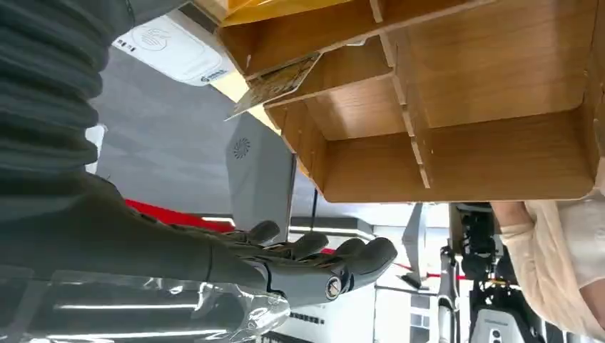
Q1. how far apart the point at (533, 98) and the patterned card at (275, 84)
A1. 181 mm

Q2. Which one's further back, the patterned card at (275, 84) or the point at (575, 314)?
A2. the point at (575, 314)

Q3. what depth is the point at (446, 287) at
A3. 1827 mm

Q4. Depth of the point at (419, 252) from the viewer?
A4. 3481 mm

Q5. Please determine how far apart the point at (553, 252) and the point at (551, 304) are.
A5. 133 mm

Q6. how far between the point at (419, 252) and the point at (343, 28)
A6. 3684 mm

Q7. farther from camera: the point at (553, 252) than the point at (533, 98)? Yes or no?
A7. yes

